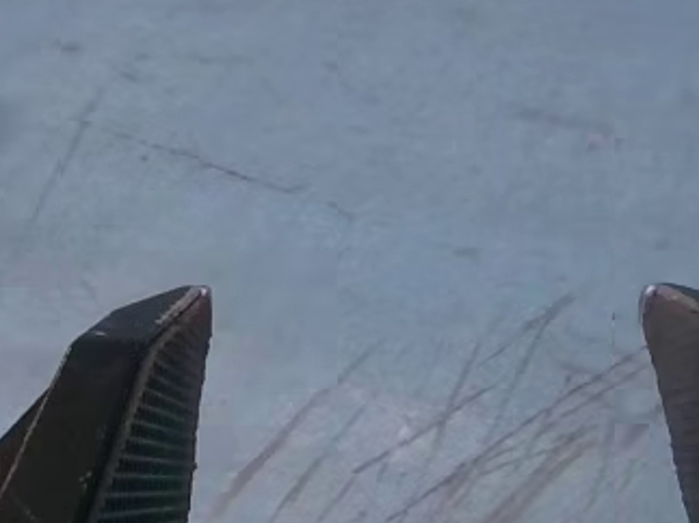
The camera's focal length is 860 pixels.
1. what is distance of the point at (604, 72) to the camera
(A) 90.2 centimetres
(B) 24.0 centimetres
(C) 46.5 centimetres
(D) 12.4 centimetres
B
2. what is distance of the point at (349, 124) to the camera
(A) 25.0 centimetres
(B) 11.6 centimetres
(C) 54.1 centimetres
A
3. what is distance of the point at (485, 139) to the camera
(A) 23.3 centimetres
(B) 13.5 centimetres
A
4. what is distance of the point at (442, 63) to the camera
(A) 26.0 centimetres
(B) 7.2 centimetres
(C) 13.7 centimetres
A
